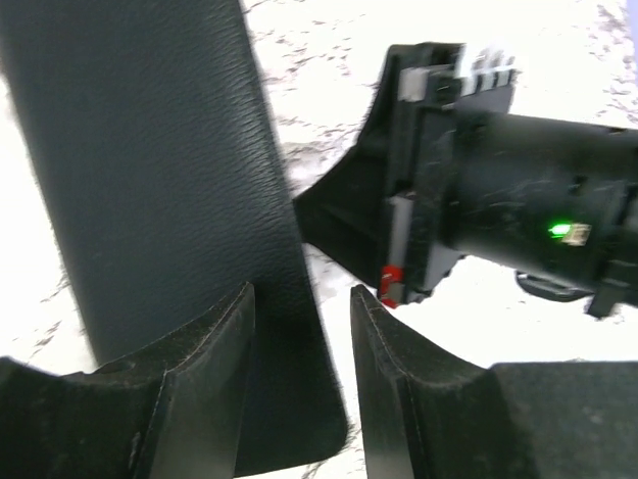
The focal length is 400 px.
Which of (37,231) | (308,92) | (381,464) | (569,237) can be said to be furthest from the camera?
(308,92)

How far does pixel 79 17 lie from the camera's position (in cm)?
16.2

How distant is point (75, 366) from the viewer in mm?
181

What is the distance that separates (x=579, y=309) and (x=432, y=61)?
357 millimetres

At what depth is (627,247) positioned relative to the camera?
11.6cm

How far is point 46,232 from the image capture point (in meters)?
0.18

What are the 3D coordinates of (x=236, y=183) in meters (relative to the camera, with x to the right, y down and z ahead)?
(-0.032, -0.022, 0.156)

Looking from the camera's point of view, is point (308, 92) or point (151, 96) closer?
point (151, 96)

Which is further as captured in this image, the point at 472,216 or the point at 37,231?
the point at 37,231

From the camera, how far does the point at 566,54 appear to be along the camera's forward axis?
1.341 ft

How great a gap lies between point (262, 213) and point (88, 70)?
0.09 meters

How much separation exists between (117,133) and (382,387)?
150 millimetres

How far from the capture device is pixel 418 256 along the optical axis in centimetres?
14.9

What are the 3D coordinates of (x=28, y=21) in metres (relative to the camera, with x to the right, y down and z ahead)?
(-0.119, -0.089, 0.163)

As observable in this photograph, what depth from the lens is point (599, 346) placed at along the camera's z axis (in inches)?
15.77

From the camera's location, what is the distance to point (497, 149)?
13.5 centimetres

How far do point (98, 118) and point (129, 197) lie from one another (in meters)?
0.04

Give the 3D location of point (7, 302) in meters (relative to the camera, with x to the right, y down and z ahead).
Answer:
(-0.135, 0.027, 0.171)

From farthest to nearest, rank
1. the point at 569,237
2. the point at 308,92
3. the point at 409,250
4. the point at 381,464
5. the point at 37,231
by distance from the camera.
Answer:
the point at 308,92
the point at 37,231
the point at 409,250
the point at 569,237
the point at 381,464

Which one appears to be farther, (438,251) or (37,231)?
(37,231)

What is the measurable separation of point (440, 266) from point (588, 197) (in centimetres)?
5.7

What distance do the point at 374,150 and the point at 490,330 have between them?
224 mm

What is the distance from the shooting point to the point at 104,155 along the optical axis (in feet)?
0.54
